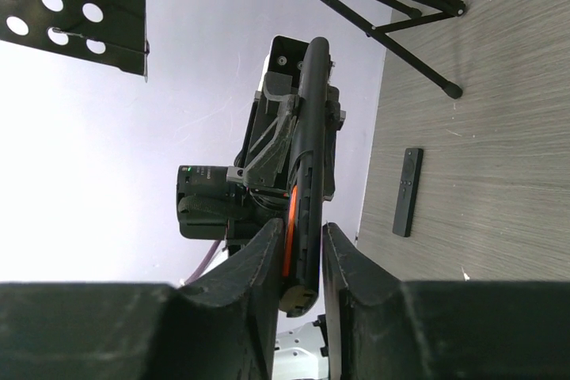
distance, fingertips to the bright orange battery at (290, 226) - 0.6 inches
